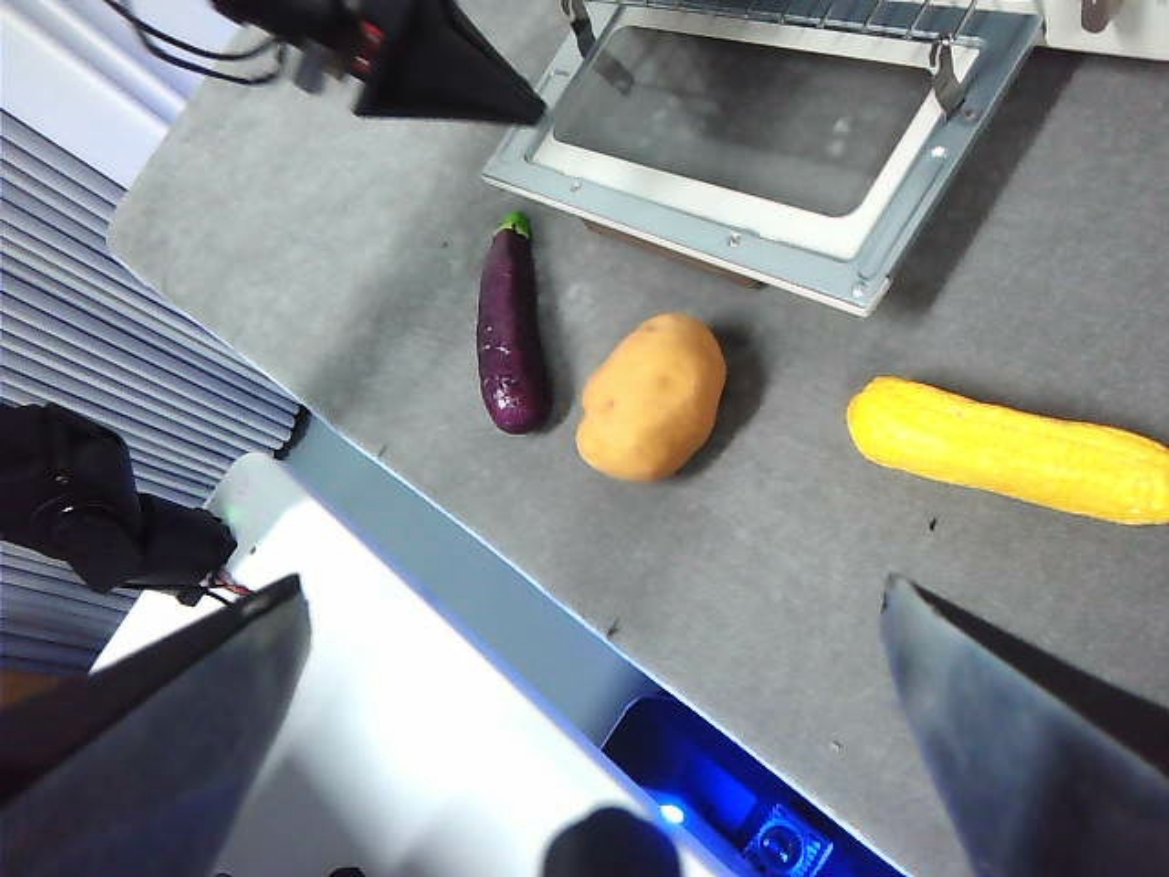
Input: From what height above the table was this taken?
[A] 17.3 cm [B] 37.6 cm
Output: B
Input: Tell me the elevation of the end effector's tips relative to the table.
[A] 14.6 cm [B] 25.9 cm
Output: B
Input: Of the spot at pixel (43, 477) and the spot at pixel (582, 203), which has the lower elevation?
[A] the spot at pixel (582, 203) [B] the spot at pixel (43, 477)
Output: A
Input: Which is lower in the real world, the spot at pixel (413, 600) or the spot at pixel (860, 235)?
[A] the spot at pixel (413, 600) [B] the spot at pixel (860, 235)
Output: A
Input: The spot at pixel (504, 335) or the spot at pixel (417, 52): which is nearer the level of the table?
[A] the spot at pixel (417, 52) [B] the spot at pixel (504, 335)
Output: B
